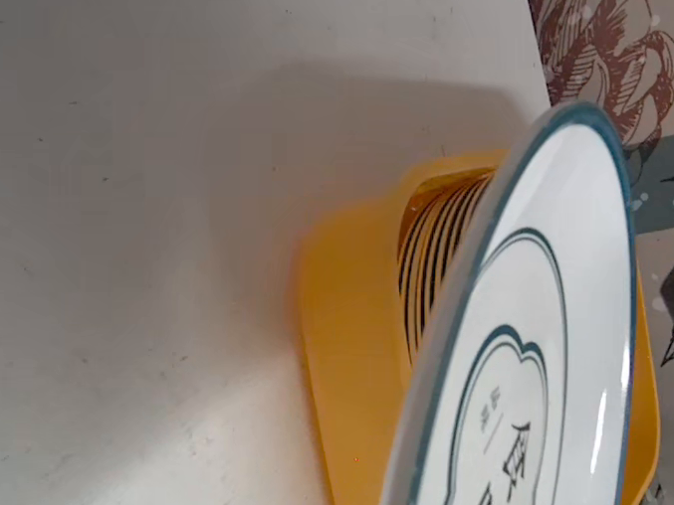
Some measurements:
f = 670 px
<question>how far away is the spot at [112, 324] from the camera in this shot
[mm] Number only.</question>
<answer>252</answer>
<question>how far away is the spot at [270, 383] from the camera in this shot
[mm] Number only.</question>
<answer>309</answer>
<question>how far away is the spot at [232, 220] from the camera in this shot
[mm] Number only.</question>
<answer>305</answer>
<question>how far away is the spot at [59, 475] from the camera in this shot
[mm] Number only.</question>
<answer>228</answer>
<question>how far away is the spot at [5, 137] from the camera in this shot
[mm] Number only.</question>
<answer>231</answer>
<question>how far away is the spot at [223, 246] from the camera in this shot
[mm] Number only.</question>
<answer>299</answer>
